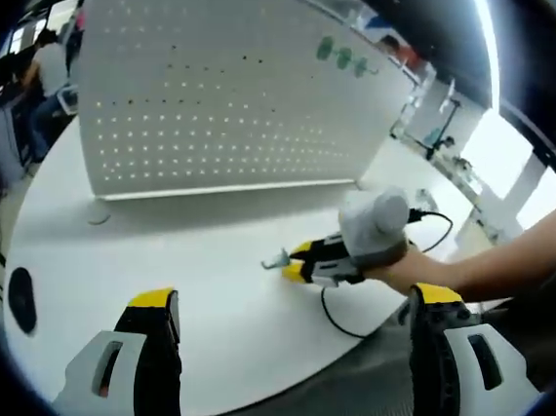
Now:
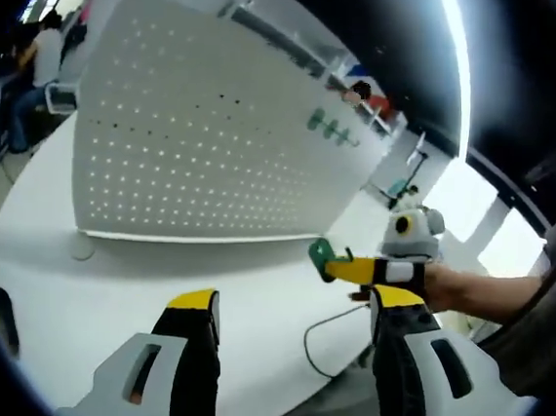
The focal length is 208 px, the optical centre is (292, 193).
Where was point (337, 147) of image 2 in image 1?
[357, 80]
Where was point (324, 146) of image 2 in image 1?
[344, 82]
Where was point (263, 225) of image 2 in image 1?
[293, 173]
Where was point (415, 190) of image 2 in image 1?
[451, 142]
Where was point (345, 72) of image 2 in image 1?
[364, 24]
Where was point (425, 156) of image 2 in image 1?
[458, 104]
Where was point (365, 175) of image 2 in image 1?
[394, 116]
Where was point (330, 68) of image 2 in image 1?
[348, 22]
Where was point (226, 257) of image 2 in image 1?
[252, 205]
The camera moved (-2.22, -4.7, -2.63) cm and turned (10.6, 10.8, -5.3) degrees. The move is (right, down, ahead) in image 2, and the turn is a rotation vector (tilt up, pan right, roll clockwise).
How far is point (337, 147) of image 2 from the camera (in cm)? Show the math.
Same point in image 1: (357, 80)
Lens distortion: too large to triangulate
Depth by eye ~ 45.4 cm
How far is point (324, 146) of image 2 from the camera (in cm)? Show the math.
Same point in image 1: (344, 82)
Lens distortion: too large to triangulate
Depth by eye ~ 42.8 cm
